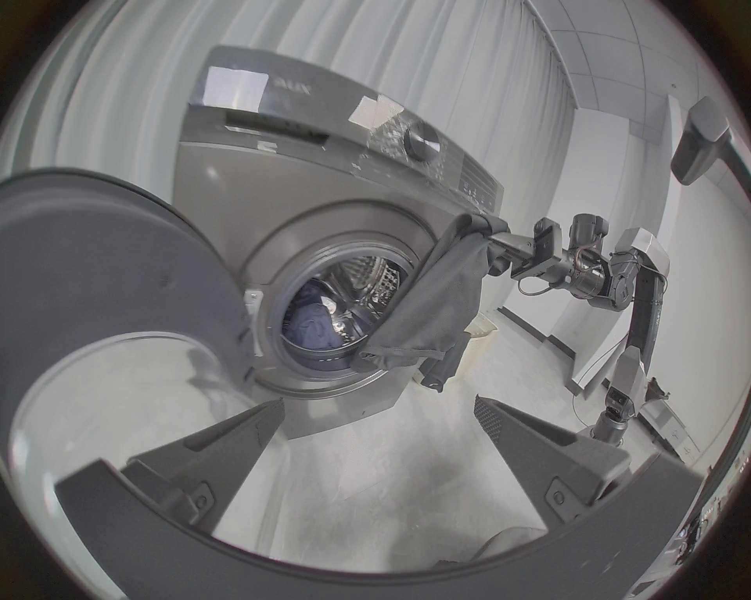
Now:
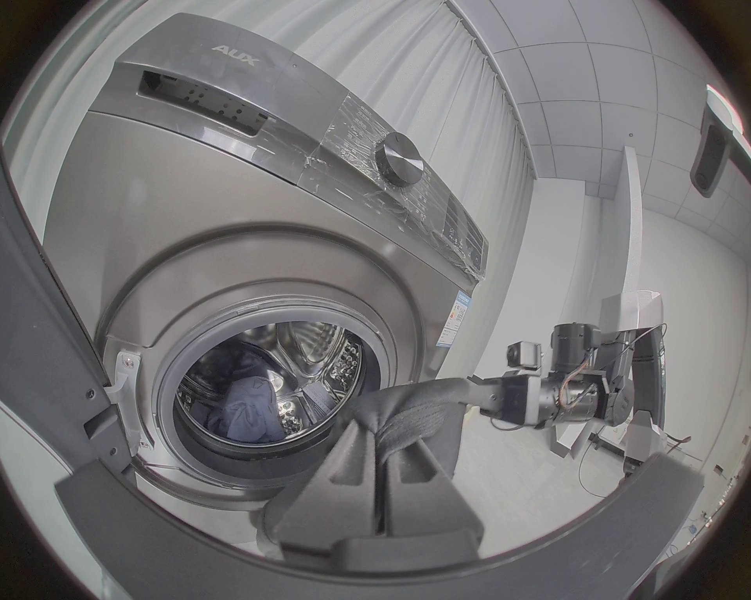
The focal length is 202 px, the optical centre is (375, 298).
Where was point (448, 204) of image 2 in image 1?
[462, 164]
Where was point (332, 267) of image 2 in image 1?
[378, 222]
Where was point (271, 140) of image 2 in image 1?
[332, 148]
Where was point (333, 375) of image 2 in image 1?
[375, 299]
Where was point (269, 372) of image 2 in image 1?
[324, 299]
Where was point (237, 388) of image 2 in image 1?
[302, 313]
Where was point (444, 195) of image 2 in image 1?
[459, 158]
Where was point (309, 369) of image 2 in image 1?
[355, 295]
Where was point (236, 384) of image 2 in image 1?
[301, 311]
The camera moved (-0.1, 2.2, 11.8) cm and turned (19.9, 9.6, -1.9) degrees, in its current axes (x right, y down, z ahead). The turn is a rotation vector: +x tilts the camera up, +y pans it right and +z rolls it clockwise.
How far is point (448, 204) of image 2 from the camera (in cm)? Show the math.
Match in image 1: (462, 164)
Lens distortion: too large to triangulate
Depth by eye ≈ 27.6 cm
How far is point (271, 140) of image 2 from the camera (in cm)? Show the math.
Match in image 1: (332, 148)
Lens distortion: too large to triangulate
Depth by eye ≈ 12.4 cm
